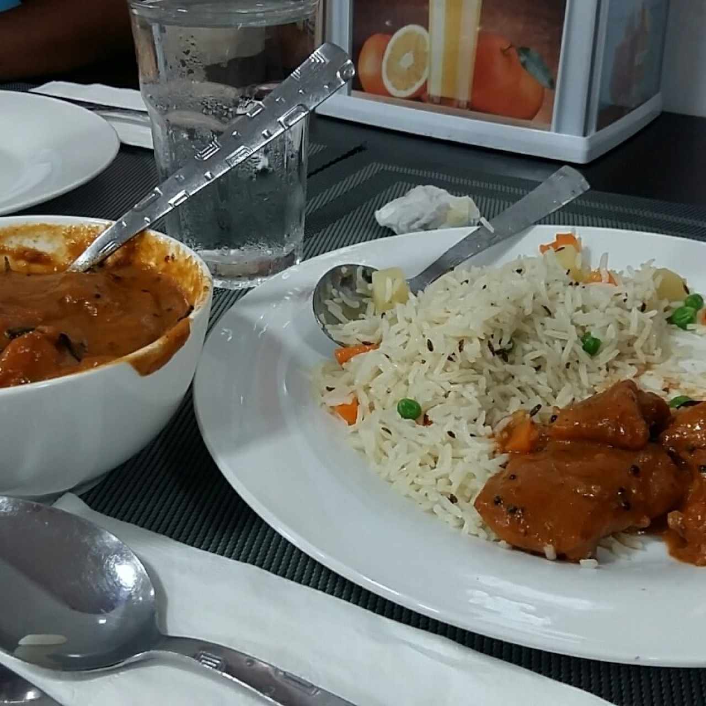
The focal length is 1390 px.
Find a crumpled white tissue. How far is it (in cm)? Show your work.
Position in the image: (427, 211)
Opposite edges: (375, 214), (476, 208)
Apparent size = √((476 − 375)² + (214 − 208)²) = 101 px
True size ≈ 5.2 cm
Depth = focal length × true size ÷ apparent size = 1390 × 5.2 ÷ 101 = 71.6 cm
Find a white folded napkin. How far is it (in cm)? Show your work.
Position in the image: (107, 98)
Opposite edges: (51, 81), (151, 132)
Apparent size = √((151 − 51)² + (132 − 81)²) = 112 px
True size ≈ 7.1 cm
Depth = focal length × true size ÷ apparent size = 1390 × 7.1 ÷ 112 = 88.1 cm
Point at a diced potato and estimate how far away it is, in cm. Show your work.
Position in the image: (389, 289)
Opposite edges: (380, 313), (395, 267)
Apparent size = √((395 − 380)² + (313 − 267)²) = 48 px
True size ≈ 2.1 cm
Depth = focal length × true size ÷ apparent size = 1390 × 2.1 ÷ 48 = 60.8 cm
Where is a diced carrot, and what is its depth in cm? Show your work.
Position in the image: (352, 352)
Opposite edges: (336, 357), (378, 345)
Apparent size = √((378 − 336)² + (357 − 345)²) = 44 px
True size ≈ 1.8 cm
Depth = focal length × true size ÷ apparent size = 1390 × 1.8 ÷ 44 = 56.9 cm
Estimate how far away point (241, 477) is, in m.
0.486
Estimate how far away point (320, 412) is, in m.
0.546
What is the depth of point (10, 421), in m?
0.459
